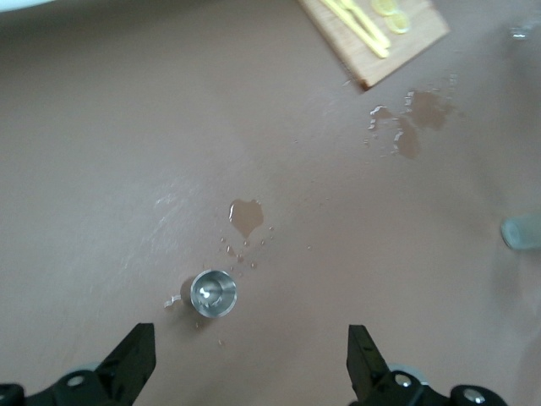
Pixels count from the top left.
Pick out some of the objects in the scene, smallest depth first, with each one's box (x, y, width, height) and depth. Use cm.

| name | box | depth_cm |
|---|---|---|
| yellow tongs | [321, 0, 70, 58] | 64.8 |
| clear glass | [501, 212, 40, 38] | 67.7 |
| lemon slice | [385, 11, 26, 23] | 68.8 |
| wooden cutting board | [299, 0, 150, 89] | 73.0 |

